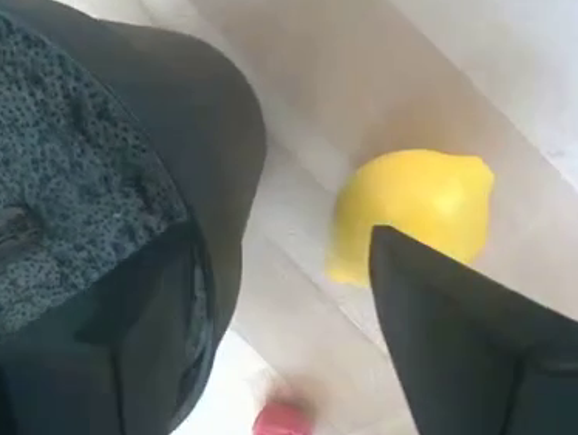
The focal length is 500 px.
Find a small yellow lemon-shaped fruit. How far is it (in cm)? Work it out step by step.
Pixel: (418, 191)
Opposite edges: (336, 210), (487, 229)
Apparent size = sqrt((487 - 336)^2 + (229 - 210)^2) = 152 px
Real size: about 4.4 cm
Depth = focal length * real size / apparent size = 500 * 4.4 / 152 = 14.5 cm
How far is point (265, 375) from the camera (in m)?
0.24
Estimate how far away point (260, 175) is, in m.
0.19
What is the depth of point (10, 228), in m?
0.14
